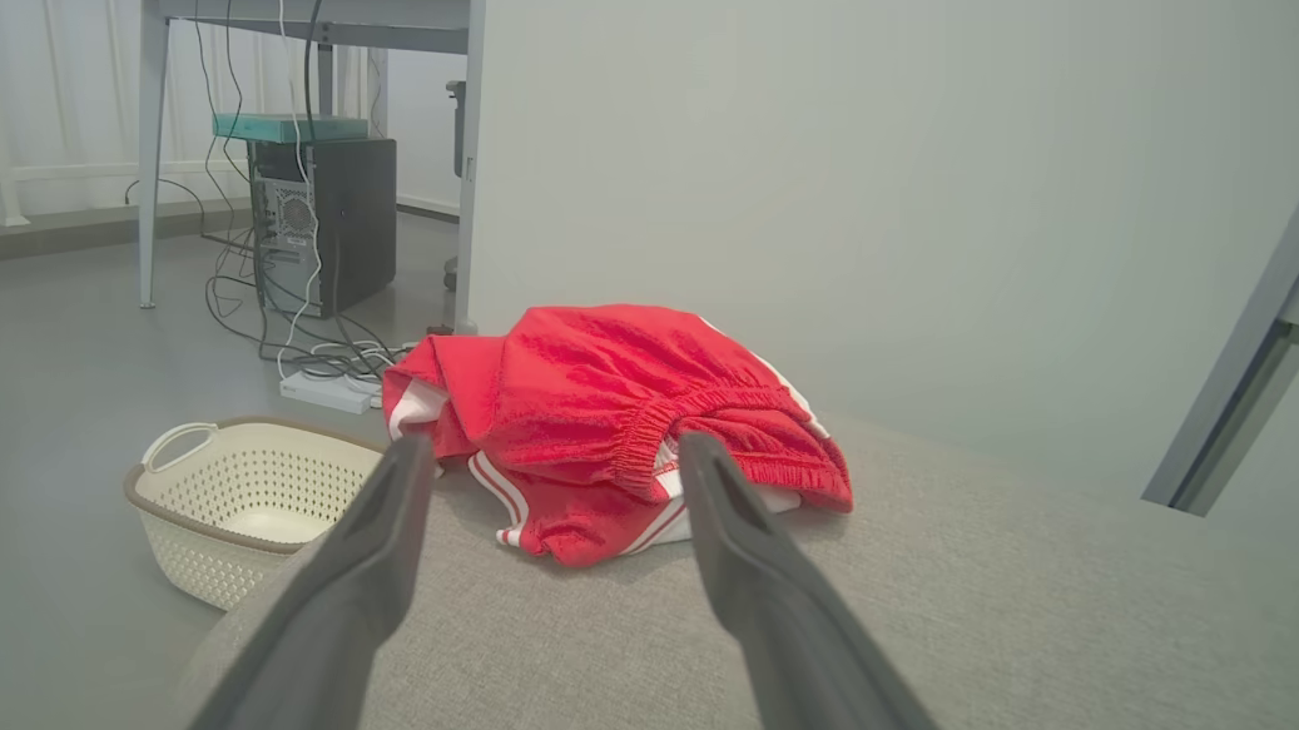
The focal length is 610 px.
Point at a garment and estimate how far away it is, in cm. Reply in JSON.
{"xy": [616, 422], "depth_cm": 29.3}
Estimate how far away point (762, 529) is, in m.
0.083
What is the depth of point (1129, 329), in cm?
64.1
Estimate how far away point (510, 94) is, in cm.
85.8
